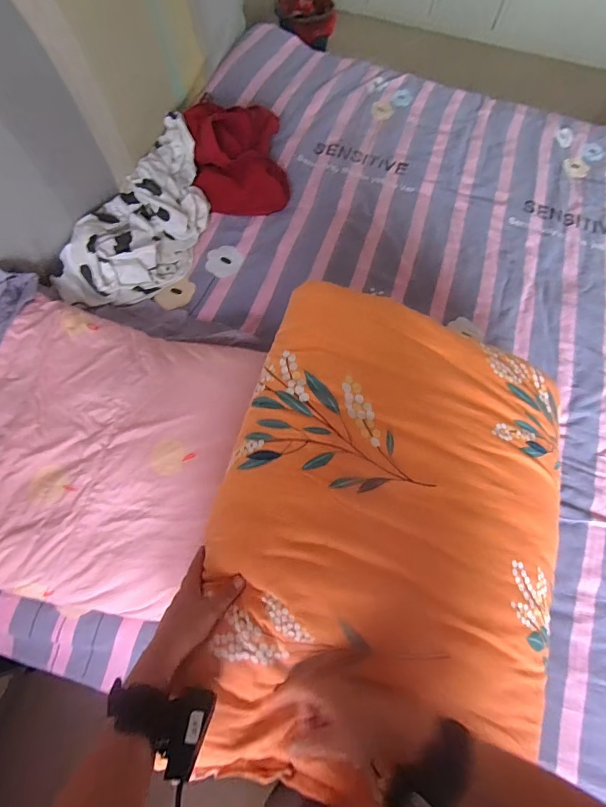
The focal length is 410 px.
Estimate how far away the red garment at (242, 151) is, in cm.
98.1
